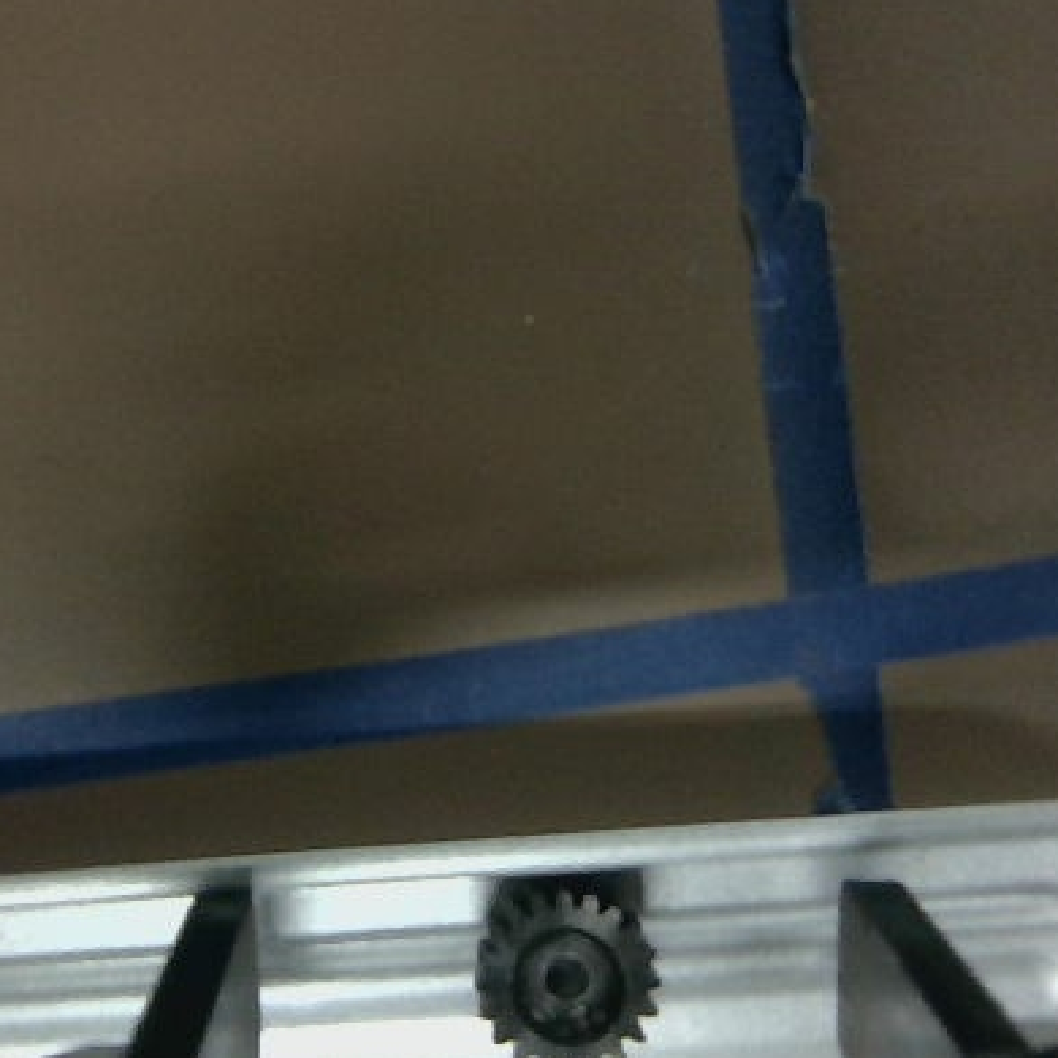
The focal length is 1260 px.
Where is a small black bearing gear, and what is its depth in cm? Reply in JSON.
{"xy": [565, 964], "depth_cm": 15.2}
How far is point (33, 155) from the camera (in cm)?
15.3
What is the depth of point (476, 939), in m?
0.16
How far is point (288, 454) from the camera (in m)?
0.16
